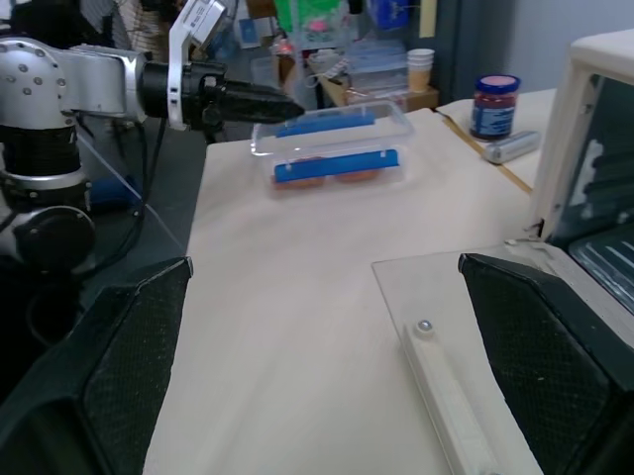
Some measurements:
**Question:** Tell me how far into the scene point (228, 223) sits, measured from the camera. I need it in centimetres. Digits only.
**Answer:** 47.3

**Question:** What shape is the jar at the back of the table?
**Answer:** Roughly cylindrical

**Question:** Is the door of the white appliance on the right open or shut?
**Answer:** The door is open, folded down onto the table.

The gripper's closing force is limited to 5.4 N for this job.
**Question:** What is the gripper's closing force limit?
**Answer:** The closing force limit is 5.4 N.

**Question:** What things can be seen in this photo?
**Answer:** There is a robot arm, a white table, a clear plastic container with blue clips, a jar, a silver cylinder, paper cups and a white appliance with a glass door.

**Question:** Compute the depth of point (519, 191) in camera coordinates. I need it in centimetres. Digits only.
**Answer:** 45.0

